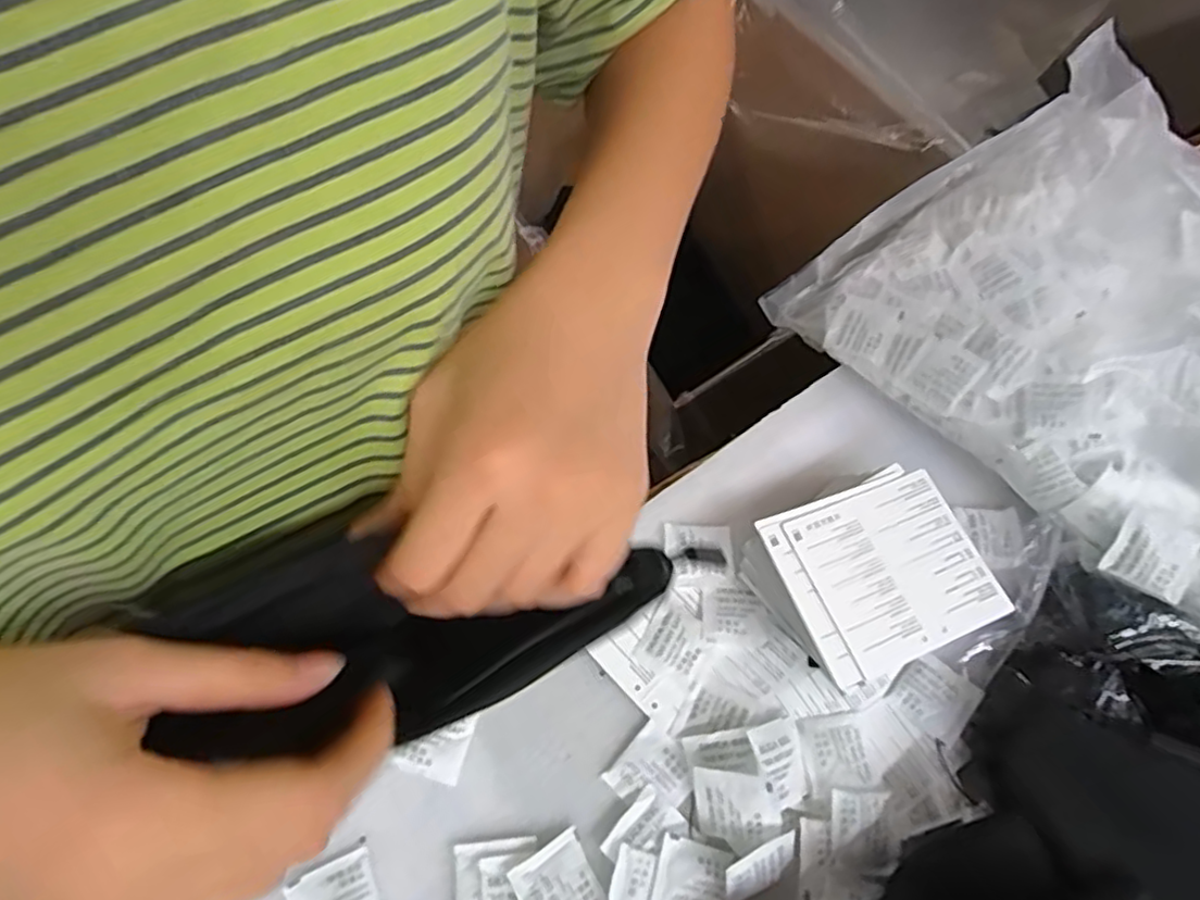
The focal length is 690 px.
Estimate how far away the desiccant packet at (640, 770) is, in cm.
36.7
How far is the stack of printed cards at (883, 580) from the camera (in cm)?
39.5
